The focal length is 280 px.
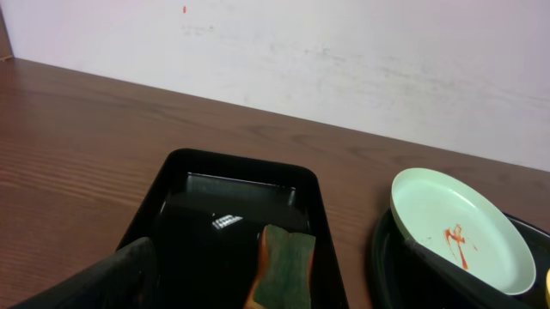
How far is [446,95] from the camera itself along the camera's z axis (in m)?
0.575

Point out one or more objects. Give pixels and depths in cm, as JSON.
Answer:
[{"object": "sponge", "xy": [288, 266], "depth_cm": 24.9}, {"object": "oblong tray", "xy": [215, 206], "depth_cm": 33.2}]

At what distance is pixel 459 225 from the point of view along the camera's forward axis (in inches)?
14.62

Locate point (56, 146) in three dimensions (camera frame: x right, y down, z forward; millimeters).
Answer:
(-293, -12, 366)

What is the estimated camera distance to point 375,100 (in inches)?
23.14

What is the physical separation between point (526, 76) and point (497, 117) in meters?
0.090

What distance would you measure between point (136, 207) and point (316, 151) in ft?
1.001

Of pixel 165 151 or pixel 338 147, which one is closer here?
pixel 165 151

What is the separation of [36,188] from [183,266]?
0.193 metres

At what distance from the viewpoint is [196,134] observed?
46.6 centimetres

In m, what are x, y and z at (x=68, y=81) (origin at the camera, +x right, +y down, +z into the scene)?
(-0.405, -0.143, 0.535)

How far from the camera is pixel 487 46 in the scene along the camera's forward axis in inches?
20.60

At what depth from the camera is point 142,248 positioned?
8.6cm

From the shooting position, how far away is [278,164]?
364mm

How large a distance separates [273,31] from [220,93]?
16.9 cm

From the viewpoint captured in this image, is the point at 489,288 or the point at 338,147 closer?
the point at 489,288

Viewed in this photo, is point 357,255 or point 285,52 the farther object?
point 285,52

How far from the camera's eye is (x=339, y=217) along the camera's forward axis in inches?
14.44
